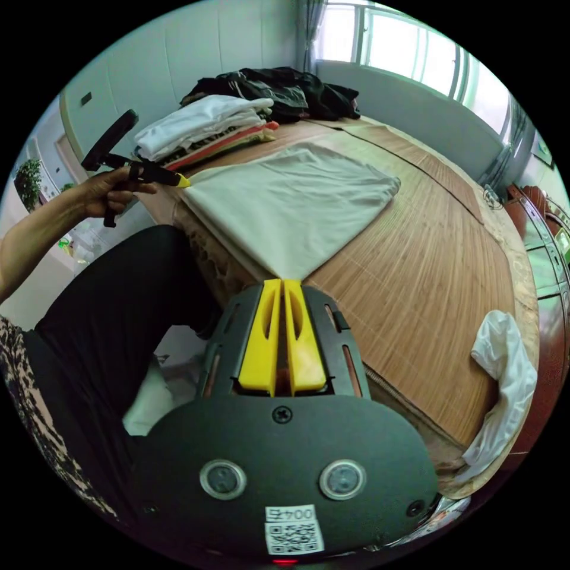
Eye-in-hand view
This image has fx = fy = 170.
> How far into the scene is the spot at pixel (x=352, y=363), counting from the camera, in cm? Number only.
6.7
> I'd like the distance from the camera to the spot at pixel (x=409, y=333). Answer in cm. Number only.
19.0
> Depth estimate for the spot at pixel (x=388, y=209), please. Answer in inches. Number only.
11.8
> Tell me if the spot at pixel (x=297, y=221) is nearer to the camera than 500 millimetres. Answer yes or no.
Yes.
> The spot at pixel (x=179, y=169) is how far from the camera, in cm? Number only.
34.4
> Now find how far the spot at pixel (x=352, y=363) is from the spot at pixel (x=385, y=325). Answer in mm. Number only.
165
